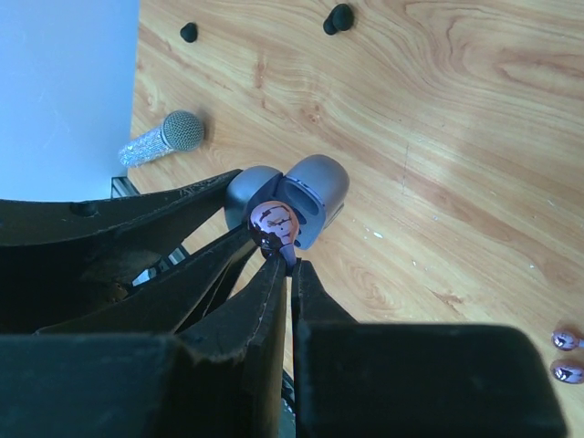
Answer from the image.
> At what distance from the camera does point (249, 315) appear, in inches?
about 3 inches
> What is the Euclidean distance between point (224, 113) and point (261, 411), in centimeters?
about 43 centimeters
